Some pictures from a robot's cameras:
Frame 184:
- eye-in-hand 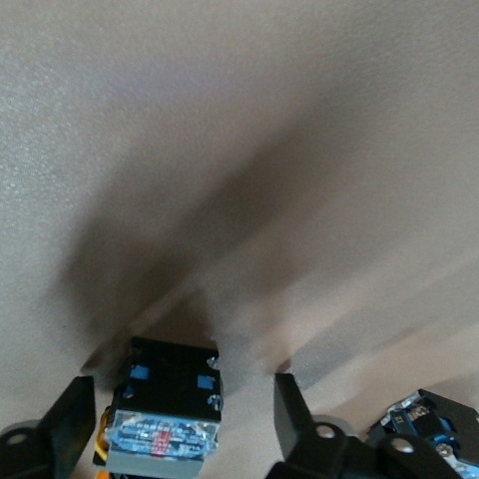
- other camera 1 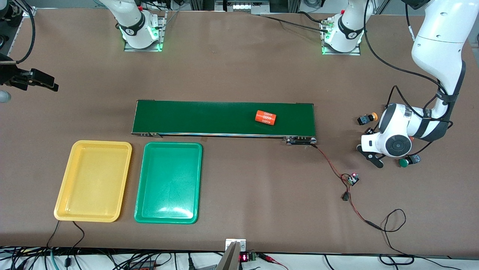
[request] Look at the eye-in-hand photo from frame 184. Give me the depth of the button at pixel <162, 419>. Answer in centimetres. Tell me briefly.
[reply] About 11.7 cm from the camera.
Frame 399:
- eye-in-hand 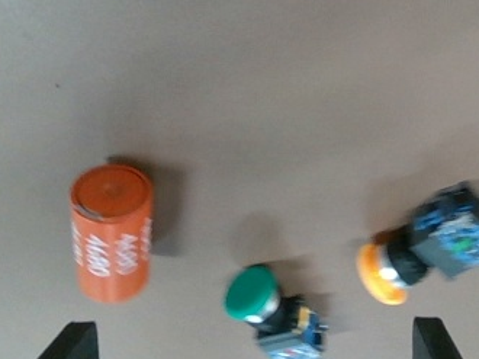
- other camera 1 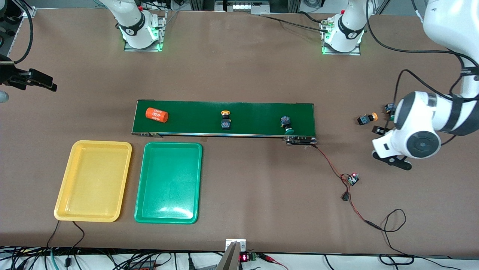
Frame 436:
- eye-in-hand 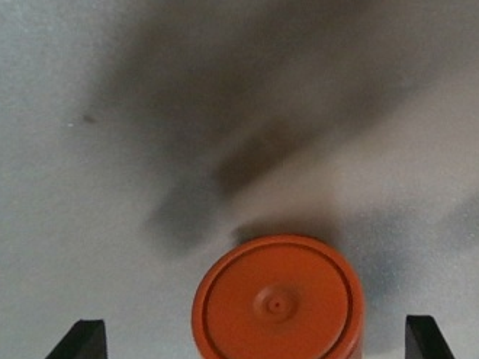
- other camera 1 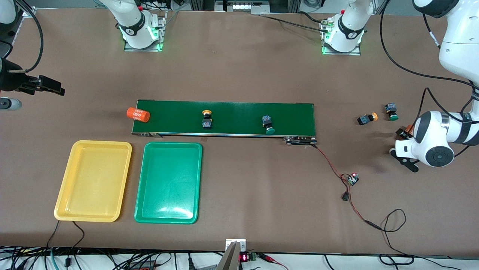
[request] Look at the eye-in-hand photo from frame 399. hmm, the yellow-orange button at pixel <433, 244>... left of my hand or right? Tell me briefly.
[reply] Right, judging by the image.
